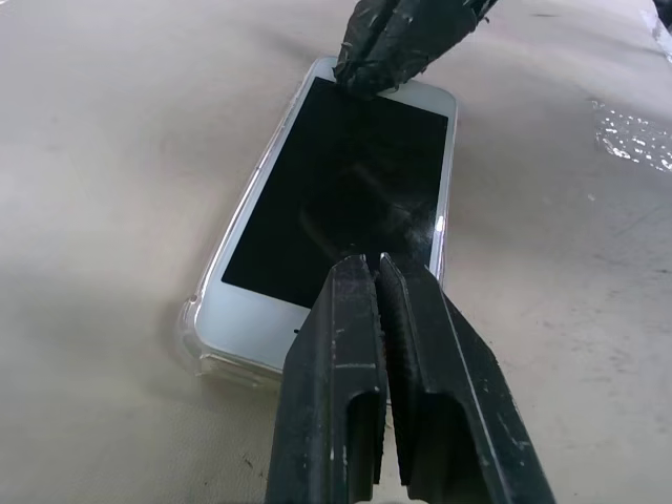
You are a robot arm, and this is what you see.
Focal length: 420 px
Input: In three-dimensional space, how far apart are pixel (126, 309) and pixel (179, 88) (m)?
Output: 0.091m or so.
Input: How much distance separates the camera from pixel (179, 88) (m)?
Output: Pixel (179, 88) sits about 0.152m away.
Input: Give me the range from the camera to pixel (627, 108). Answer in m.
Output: Roughly 0.213m from the viewpoint.
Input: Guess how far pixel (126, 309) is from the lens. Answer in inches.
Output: Close to 4.0in.
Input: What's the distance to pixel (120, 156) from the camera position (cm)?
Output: The depth is 12.9cm.
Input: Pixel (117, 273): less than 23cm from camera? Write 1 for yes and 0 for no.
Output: 1
